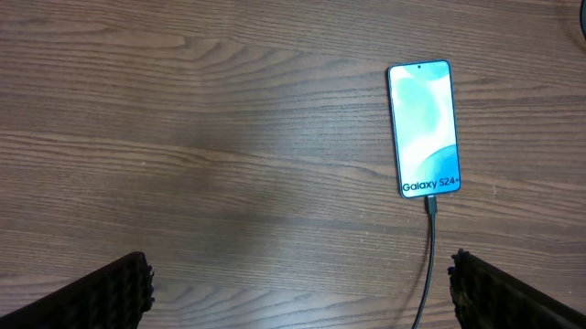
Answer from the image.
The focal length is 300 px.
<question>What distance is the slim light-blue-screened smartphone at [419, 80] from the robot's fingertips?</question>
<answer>Approximately 317 mm.</answer>
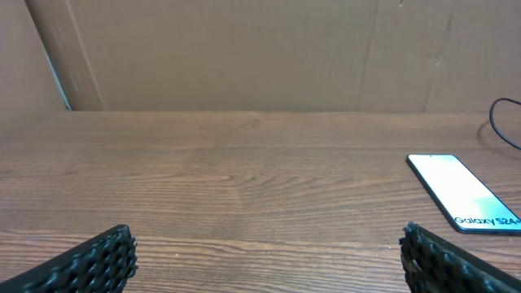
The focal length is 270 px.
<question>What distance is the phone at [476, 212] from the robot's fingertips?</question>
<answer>Approximately 336 mm.</answer>
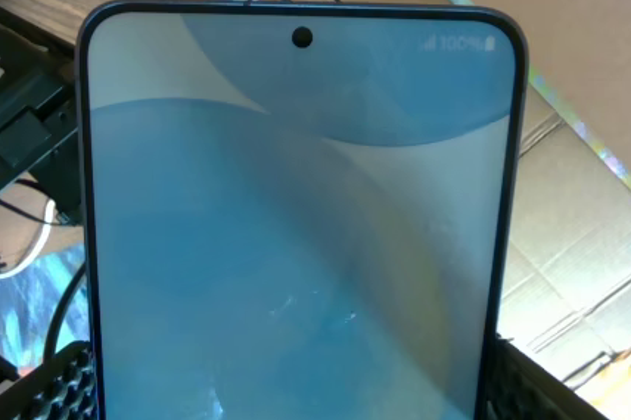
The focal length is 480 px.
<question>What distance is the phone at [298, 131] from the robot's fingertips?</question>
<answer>Approximately 48 mm.</answer>
